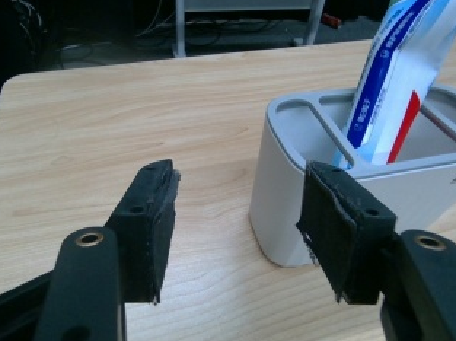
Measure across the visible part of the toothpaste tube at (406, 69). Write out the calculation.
Actual size ≈ 4.6 cm
Endpoints: (370, 52), (432, 82)
Apparent size = sqrt((432 - 370)^2 + (82 - 52)^2) = 69 px
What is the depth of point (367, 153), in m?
0.210
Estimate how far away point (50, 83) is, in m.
0.408
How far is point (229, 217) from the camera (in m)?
0.281
